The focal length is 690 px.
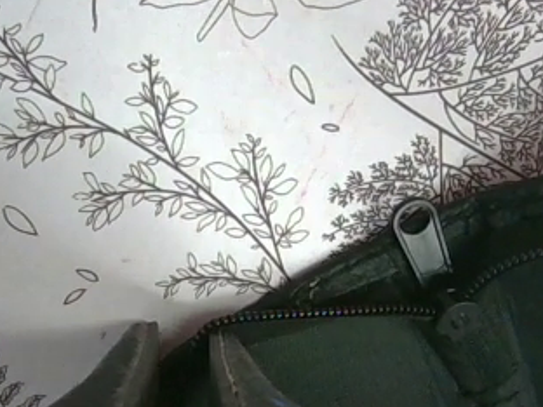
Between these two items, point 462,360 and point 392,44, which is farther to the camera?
point 462,360

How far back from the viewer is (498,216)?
0.523 feet

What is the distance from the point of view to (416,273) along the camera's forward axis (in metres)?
0.16

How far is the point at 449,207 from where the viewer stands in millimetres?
161

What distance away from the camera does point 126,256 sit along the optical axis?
0.456 feet

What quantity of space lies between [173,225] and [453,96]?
66 mm

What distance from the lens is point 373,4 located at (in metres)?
0.14

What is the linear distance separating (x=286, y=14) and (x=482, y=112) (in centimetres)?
5.1

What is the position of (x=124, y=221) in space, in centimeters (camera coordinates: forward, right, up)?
(13.6, -3.0, -0.4)

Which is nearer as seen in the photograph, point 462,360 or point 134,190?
point 134,190

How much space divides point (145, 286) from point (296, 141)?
0.04 meters

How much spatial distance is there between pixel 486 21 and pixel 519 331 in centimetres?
7.4

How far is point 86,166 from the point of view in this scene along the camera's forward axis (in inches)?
5.13

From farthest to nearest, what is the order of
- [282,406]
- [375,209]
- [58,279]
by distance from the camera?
[375,209]
[58,279]
[282,406]

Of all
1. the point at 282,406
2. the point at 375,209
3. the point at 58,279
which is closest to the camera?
the point at 282,406

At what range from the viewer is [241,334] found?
152 millimetres

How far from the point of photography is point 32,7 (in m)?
0.12

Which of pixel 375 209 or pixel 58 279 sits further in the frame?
pixel 375 209

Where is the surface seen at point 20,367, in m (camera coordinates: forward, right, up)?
(0.138, -0.053, -0.035)

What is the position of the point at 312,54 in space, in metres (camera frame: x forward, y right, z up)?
(0.140, 0.008, 0.029)

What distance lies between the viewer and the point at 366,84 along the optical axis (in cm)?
14.6

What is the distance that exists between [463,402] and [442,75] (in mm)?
82

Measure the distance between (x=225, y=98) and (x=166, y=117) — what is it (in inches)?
0.49
